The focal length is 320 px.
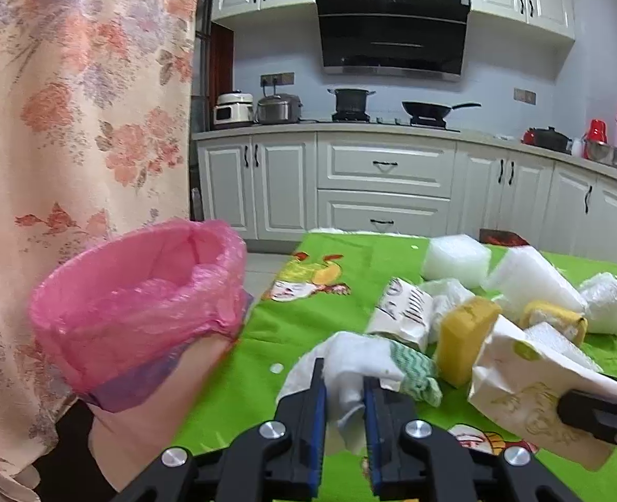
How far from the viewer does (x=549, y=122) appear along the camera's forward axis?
1.691 m

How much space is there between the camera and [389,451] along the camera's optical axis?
0.068 meters

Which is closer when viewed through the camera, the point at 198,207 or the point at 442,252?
the point at 442,252

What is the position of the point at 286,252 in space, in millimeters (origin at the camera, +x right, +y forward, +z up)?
(-140, 2014, -5)

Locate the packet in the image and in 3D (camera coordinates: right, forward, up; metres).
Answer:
(519,390), at (0.101, 0.119, -0.065)

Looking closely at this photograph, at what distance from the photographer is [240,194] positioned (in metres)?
1.924

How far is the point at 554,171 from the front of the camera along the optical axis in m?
1.359

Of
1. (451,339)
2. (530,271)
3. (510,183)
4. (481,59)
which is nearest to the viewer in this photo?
(451,339)

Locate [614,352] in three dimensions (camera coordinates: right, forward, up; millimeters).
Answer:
(333, 217, -100)

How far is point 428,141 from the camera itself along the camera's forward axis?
1537 mm

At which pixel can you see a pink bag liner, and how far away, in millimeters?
(139,302), 197 millimeters

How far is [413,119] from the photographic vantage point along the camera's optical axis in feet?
5.703

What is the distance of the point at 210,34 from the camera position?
1.919m

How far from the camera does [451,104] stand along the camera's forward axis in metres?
1.872

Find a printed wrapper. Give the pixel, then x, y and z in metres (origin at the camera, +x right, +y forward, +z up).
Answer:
[400,312], at (0.071, 0.238, -0.047)

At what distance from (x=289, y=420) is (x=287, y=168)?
1.788m

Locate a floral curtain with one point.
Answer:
(61, 103)

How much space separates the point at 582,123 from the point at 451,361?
2.059 metres

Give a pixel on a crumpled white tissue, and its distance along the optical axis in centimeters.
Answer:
[353, 364], 10.2 centimeters

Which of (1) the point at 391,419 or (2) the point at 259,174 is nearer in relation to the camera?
(1) the point at 391,419

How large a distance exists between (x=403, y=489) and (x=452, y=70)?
224.6 centimetres

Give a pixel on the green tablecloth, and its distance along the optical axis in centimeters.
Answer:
[243,364], 26.5 centimeters

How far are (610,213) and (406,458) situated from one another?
1422 millimetres
